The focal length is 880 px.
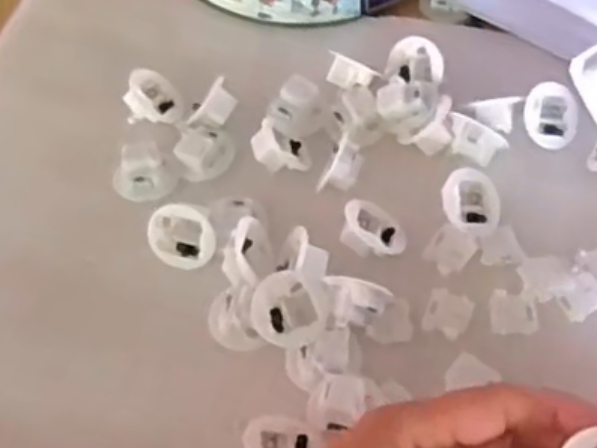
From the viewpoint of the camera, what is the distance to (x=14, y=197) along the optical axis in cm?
43.7

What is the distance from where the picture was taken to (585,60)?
15.10 inches

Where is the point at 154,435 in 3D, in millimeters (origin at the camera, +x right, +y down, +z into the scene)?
(-60, 89, 382)

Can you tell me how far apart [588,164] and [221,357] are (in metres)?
0.199

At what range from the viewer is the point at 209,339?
0.405 meters

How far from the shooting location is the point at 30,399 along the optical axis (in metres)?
0.388

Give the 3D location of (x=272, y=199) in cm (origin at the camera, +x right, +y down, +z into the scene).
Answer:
(-1.2, -1.3, 44.0)

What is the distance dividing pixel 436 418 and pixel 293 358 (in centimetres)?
9.6

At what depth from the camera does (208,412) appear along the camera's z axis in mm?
385

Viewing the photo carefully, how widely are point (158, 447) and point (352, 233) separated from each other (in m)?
0.124

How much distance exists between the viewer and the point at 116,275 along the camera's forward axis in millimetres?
426

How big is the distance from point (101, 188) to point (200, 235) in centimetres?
6.5

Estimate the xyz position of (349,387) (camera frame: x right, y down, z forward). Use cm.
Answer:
(2.2, 6.8, 36.9)

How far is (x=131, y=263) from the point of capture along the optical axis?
1.407 ft

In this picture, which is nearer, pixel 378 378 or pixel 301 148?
pixel 378 378

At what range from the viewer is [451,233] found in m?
0.404

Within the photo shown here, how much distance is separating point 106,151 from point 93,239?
51 millimetres

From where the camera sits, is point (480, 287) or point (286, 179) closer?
point (480, 287)

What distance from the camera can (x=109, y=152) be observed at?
459 millimetres

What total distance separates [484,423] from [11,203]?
25.4 cm
